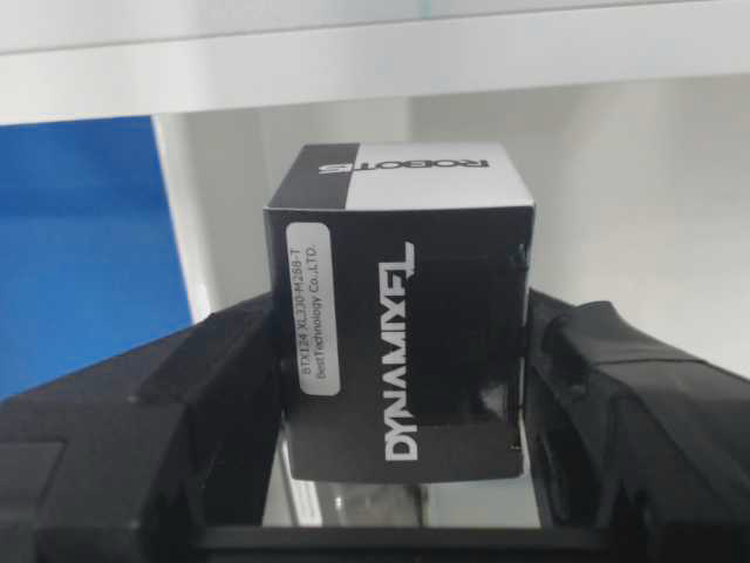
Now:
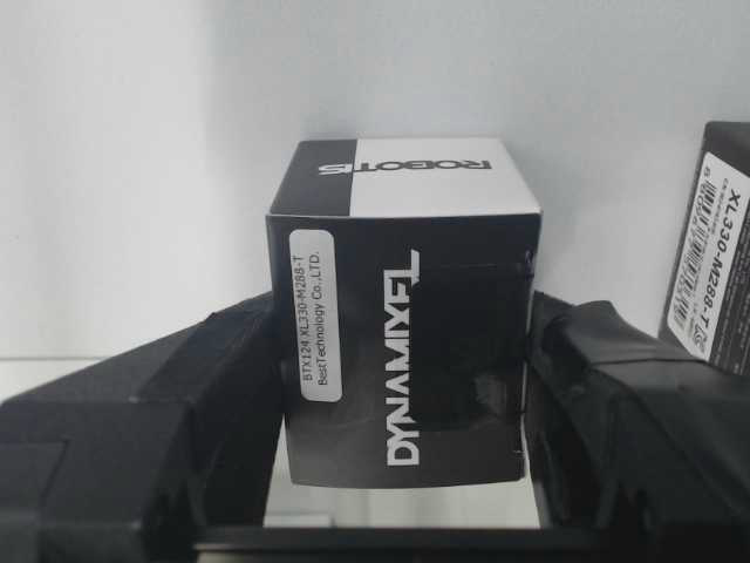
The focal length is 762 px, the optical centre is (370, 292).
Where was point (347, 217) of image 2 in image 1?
moved
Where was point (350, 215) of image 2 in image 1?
moved
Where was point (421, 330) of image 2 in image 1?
moved
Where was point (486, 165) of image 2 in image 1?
moved
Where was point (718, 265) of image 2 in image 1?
out of view
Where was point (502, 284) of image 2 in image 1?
moved
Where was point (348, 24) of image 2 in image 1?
out of view
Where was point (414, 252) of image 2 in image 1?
moved
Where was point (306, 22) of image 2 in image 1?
out of view
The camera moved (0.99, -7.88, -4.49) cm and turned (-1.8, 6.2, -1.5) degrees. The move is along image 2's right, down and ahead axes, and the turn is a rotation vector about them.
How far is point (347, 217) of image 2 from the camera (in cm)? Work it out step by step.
In image 1: it moved, so can't triangulate
Depth ≈ 12.3 cm
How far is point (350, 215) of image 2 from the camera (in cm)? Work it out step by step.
In image 1: it moved, so can't triangulate
Depth ≈ 12.3 cm
